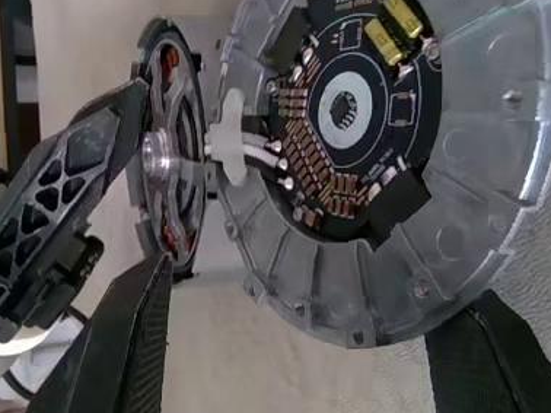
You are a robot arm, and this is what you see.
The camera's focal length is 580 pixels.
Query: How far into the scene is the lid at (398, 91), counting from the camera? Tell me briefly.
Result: The lid at (398, 91) sits 4.0 inches from the camera.
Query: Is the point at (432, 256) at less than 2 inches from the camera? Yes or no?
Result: no
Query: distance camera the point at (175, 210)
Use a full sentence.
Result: The point at (175, 210) lies at roughly 7.2 inches from the camera.
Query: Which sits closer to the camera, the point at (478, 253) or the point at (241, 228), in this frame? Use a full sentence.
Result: Checking the point at (478, 253) against the point at (241, 228), the one with less depth is the point at (478, 253).
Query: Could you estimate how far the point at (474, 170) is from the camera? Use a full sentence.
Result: Measured from the camera, the point at (474, 170) is 3.5 inches away.
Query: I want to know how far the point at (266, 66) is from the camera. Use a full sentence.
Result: The point at (266, 66) appears at a camera distance of 5.4 inches.
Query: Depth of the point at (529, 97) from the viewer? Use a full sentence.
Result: From the lens, the point at (529, 97) is about 3.2 inches away.
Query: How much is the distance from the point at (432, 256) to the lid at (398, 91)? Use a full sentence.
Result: The distance of the point at (432, 256) from the lid at (398, 91) is about 1.1 inches.
